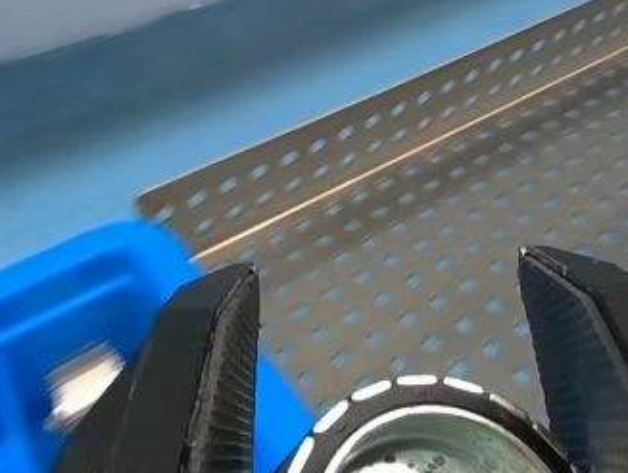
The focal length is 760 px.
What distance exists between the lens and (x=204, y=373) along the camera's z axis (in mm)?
76

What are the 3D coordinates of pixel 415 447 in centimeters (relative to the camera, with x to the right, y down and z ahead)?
(1.1, 2.3, 8.6)

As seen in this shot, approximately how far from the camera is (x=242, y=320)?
9.2 cm

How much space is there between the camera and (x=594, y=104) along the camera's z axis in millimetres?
416

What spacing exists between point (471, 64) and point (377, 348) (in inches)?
7.35

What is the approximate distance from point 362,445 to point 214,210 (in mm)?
292

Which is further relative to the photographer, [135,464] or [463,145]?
[463,145]

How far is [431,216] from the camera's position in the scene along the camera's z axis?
0.363 m

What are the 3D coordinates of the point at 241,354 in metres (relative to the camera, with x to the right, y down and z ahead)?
(-0.008, 0.014, 0.090)

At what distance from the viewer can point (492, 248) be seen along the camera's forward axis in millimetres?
343

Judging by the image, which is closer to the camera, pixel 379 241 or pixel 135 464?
pixel 135 464

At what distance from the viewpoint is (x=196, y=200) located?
366mm

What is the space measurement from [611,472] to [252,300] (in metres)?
0.046

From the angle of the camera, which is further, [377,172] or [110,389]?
[377,172]

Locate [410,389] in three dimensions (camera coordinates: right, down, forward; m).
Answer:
(0.011, 0.017, 0.087)

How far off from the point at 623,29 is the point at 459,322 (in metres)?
0.256

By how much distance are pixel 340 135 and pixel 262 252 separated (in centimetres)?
7.7

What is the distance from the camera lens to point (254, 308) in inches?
3.96

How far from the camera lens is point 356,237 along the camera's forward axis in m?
0.359

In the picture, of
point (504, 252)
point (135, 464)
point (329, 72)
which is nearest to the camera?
point (135, 464)

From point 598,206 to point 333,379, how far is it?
15.5 cm

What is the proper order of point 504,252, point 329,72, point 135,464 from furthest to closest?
1. point 329,72
2. point 504,252
3. point 135,464

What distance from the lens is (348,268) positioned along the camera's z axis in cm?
34.5
